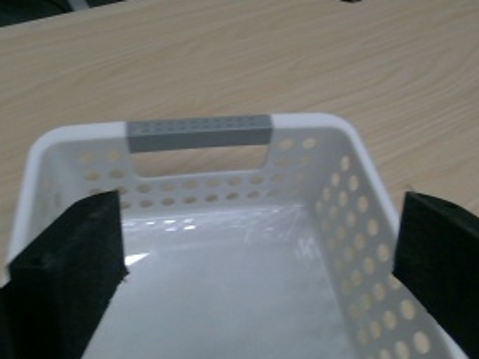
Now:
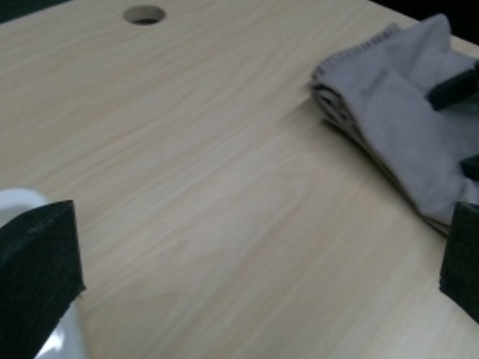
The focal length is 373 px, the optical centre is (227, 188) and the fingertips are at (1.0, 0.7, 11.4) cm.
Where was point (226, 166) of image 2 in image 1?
[434, 143]
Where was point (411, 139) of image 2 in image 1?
out of view
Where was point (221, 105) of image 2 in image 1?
[425, 88]
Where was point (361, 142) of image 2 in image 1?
out of view
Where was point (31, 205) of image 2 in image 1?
[341, 129]
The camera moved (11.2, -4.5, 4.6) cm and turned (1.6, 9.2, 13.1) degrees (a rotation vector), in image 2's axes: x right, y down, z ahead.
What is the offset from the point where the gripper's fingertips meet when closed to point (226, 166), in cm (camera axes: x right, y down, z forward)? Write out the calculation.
In image 1: (434, 143)
Lens distortion: small
Without the rotation = (434, 143) rotated by (-1.6, -9.2, -13.1) degrees = (348, 120)
Disparity in x = 348 − 226 = 122 px
Pixels from centre = 348 − 227 = 121 px
Depth = (focal length × move right − pixels from centre × move ahead) / disparity = (373 × 11.2 − 121 × 4.6) / 122 = (4177.6 − 556.6) / 122 = 3621 / 122 = 29.7 cm
Right of the camera = (x − centre x) × depth / focal length = (226 − 227) × 29.7 / 373 = -0.1 cm
Down from the camera = (y − centre y) × depth / focal length = (166 − 188) × 29.7 / 373 = -1.8 cm
From the fingertips = (right, down, depth) − fingertips = (-0.1, -1.8, 29.7) − (1.0, 0.7, 11.4) = (-1.1, -2.5, 18.3) cm
Is that point where the fingertips would close? no
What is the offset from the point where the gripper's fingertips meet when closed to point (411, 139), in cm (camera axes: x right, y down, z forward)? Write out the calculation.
In image 1: out of view, so can't triangulate
Depth ≈ 31.1 cm
Right of the camera = (x − centre x) × depth / focal length = (411 − 227) × 31.1 / 373 = 15.3 cm
Down from the camera = (y − centre y) × depth / focal length = (139 − 188) × 31.1 / 373 = -4.1 cm
From the fingertips = (right, down, depth) − fingertips = (15.3, -4.1, 31.1) − (1.0, 0.7, 11.4) = (14.3, -4.8, 19.7) cm
Is that point where the fingertips would close? no
